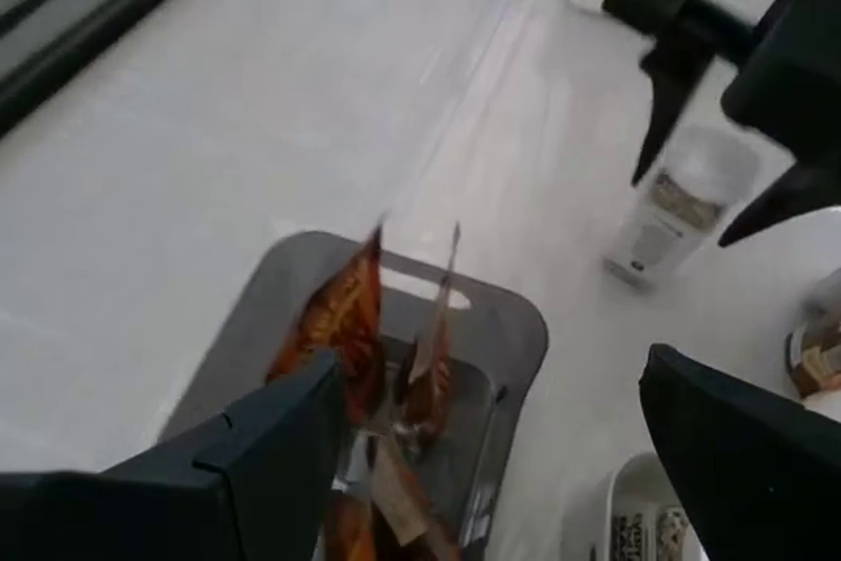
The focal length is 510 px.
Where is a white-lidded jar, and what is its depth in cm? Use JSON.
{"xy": [703, 178], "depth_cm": 27.0}
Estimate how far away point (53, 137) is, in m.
0.36
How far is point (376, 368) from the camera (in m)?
0.28
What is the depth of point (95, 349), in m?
0.29
